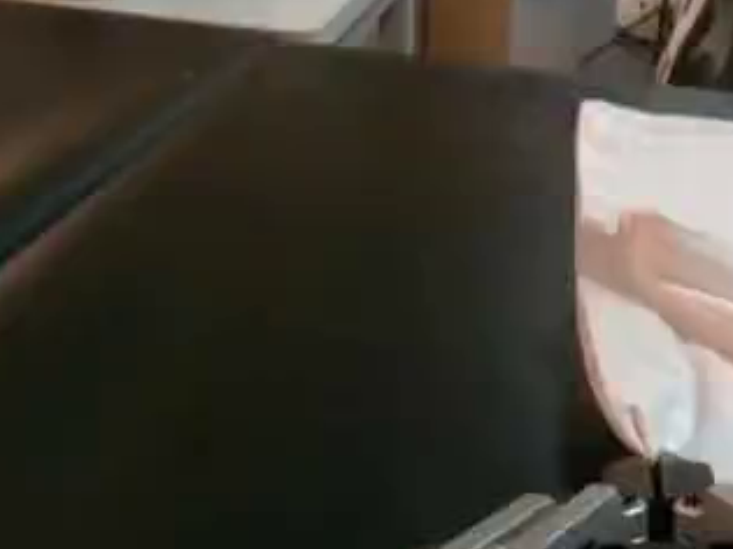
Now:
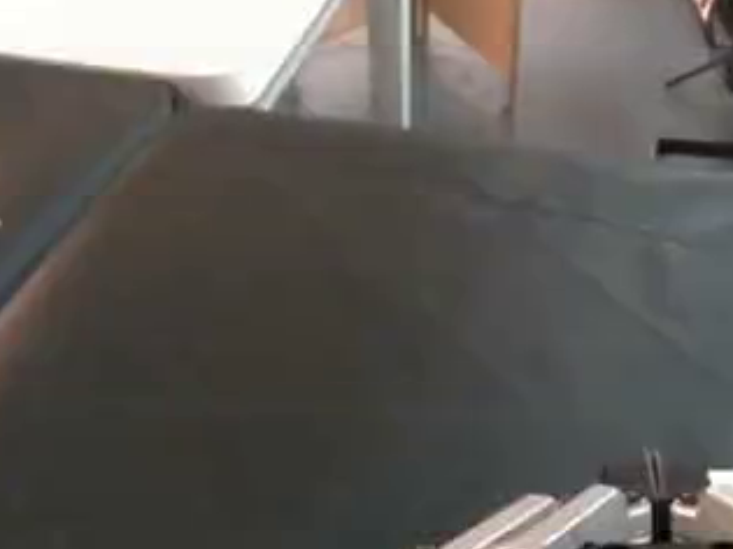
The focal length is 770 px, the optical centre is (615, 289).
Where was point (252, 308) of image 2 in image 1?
[339, 115]
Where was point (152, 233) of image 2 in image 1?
[276, 87]
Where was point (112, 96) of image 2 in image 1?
[238, 38]
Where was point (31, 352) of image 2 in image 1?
[222, 122]
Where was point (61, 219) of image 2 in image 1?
[223, 81]
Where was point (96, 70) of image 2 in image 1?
[225, 28]
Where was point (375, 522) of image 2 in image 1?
[415, 180]
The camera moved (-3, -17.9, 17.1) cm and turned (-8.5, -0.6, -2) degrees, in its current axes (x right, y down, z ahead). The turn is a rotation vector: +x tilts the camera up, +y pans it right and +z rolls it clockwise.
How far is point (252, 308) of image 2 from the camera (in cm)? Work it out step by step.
Same point in image 1: (339, 115)
Lens distortion: small
Without the rotation = (339, 115) rotated by (8.5, 0.6, 2) degrees = (344, -19)
Shift in y = -19 - 308 = -327 px
Pixels from centre = -19 - 289 = -308 px
Depth = (focal length * move down - pixels from centre * move ahead) / shift = (770 * (-17.9) - (-308) * 17.1) / (-327) = (-13783 - (-5266.8)) / (-327) = -8516.2 / (-327) = 26.0 cm
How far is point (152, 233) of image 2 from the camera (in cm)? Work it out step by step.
Same point in image 1: (276, 87)
Lens distortion: small
Without the rotation = (276, 87) rotated by (8.5, 0.6, 2) degrees = (277, -52)
Shift in y = -52 - 233 = -285 px
Pixels from centre = -52 - 289 = -341 px
Depth = (focal length * move down - pixels from centre * move ahead) / shift = (770 * (-17.9) - (-341) * 17.1) / (-285) = (-13783 - (-5831.1)) / (-285) = -7951.9 / (-285) = 27.9 cm
